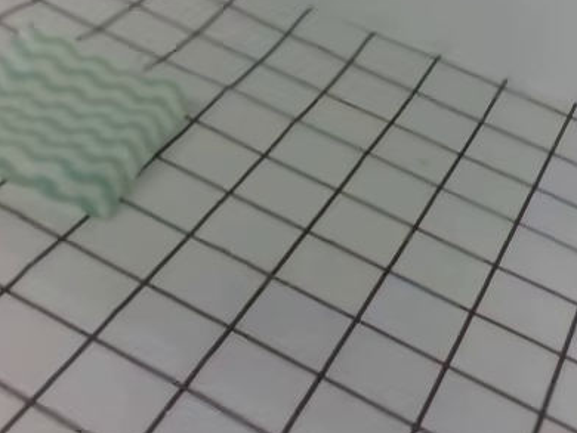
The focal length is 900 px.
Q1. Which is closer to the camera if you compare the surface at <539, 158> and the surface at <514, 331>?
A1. The surface at <514, 331>.

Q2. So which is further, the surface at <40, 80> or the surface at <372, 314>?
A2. Farther: the surface at <40, 80>

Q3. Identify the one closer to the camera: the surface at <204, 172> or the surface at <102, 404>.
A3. Pretty sure it's the surface at <102, 404>.

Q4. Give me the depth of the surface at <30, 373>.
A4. Somewhere near 381 mm.

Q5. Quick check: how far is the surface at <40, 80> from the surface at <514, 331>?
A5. Roughly 295 mm.

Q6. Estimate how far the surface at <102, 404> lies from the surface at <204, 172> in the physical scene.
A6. The distance is about 156 mm.

